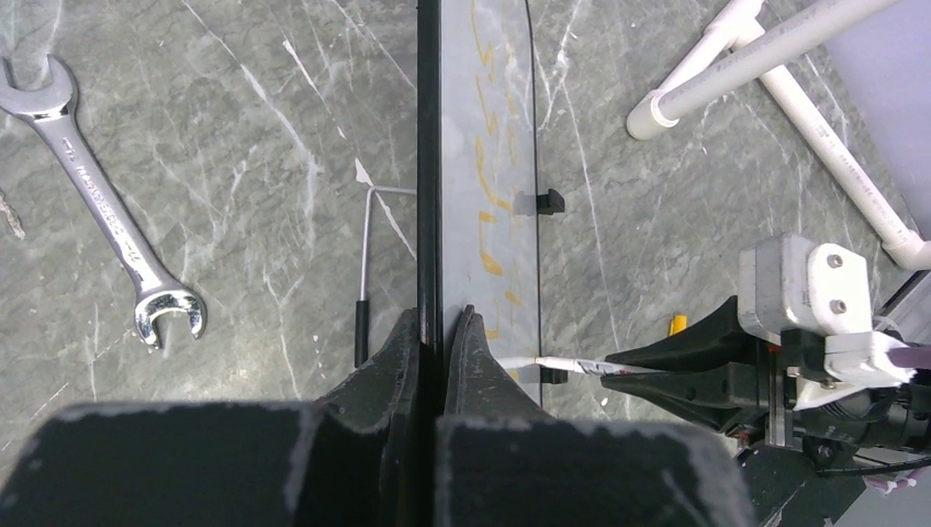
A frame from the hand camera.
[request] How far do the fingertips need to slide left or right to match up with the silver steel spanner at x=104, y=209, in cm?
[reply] From here, 24.6 cm to the left.
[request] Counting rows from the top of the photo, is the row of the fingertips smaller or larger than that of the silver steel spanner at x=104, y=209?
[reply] The row number is larger for the fingertips.
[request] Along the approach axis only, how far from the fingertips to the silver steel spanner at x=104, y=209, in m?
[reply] 0.154 m.
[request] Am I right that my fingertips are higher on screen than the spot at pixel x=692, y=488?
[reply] Yes.
